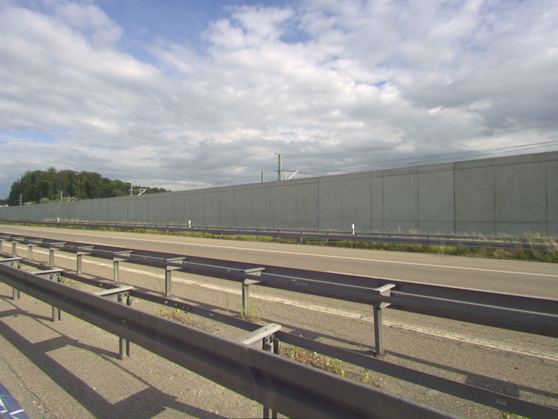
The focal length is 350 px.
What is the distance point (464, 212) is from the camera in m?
22.0

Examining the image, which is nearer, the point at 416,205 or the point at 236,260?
the point at 236,260

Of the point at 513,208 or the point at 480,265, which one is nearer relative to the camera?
the point at 480,265

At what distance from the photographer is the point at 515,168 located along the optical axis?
2041cm

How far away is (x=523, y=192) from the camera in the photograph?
20.2 metres

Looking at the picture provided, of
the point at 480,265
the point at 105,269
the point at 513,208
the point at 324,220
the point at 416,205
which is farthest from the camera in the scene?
the point at 324,220

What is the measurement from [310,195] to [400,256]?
14.5 meters

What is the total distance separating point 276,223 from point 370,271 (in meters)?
21.1

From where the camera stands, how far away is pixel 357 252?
17.0 m

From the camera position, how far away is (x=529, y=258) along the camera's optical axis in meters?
15.1

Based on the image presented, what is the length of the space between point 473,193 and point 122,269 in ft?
66.8

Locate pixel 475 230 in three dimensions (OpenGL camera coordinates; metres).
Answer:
(11.89, -1.24, -21.58)

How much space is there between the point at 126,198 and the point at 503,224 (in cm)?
4297

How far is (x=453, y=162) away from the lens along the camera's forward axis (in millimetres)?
22389

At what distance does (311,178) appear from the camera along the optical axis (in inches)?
1141

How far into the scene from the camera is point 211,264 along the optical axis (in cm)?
1150

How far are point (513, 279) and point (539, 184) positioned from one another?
14042 millimetres

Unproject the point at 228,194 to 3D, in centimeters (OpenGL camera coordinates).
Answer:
(-512, 148, -3528)

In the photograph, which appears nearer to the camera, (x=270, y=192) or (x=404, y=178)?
(x=404, y=178)

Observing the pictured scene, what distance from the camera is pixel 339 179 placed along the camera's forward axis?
89.8ft

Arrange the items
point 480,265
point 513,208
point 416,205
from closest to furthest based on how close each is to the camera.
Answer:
point 480,265 < point 513,208 < point 416,205

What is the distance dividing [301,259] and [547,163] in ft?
51.3

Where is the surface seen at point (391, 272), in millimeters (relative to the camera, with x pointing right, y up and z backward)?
(3205, -1742, -10104)
